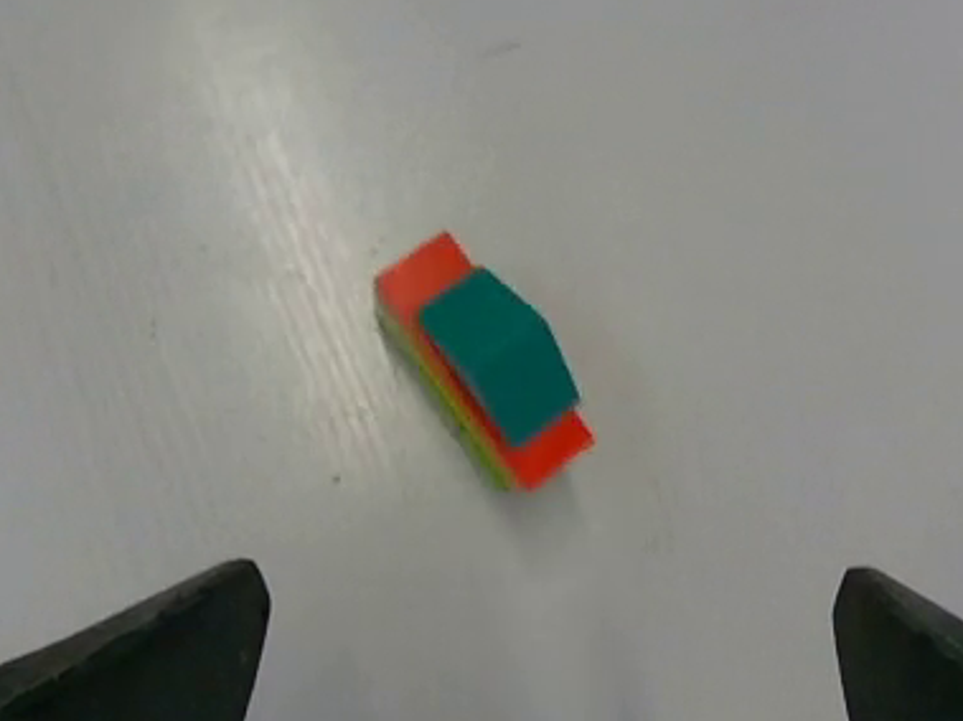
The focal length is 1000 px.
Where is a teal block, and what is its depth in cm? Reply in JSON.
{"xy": [496, 341], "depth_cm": 27.4}
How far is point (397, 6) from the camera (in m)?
0.34
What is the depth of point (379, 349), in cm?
33.9
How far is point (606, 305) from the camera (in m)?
0.35
